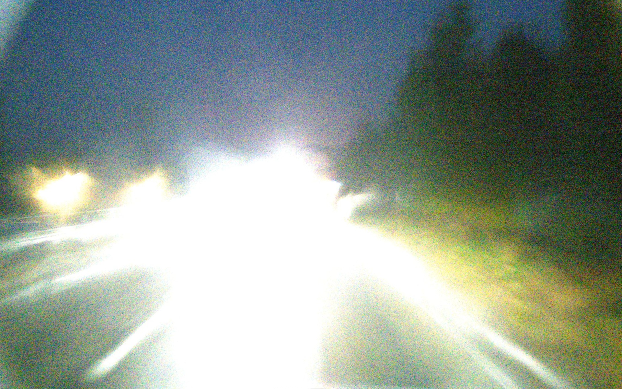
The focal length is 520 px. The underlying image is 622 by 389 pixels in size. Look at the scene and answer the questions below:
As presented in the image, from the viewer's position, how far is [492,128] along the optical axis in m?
14.6

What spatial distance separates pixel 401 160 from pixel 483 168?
13.1 meters

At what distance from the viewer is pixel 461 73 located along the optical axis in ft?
62.1

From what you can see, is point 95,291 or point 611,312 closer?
point 611,312

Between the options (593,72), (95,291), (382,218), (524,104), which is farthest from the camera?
(382,218)

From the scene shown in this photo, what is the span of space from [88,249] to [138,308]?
8.33 meters

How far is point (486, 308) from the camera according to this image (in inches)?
240

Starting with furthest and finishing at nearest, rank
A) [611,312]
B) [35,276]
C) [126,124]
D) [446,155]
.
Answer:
[126,124] > [446,155] > [35,276] > [611,312]

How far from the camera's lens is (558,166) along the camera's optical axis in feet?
42.9

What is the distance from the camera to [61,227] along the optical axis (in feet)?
43.1

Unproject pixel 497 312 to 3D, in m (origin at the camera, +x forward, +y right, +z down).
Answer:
(5.76, 2.00, 1.27)

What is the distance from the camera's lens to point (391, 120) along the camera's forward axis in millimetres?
28478

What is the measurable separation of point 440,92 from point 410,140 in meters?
2.61

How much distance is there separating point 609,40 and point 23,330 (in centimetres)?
960

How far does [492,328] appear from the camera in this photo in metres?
5.70

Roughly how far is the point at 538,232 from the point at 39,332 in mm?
10992

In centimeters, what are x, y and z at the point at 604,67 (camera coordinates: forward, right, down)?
(896, 493, -202)

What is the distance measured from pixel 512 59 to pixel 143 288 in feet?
37.7

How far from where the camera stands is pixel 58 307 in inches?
274

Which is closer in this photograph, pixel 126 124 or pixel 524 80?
pixel 524 80

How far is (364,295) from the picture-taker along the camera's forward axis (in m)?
7.77

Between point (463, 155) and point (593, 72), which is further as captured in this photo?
point (463, 155)

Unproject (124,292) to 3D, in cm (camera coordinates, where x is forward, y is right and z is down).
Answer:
(791, -289, 145)
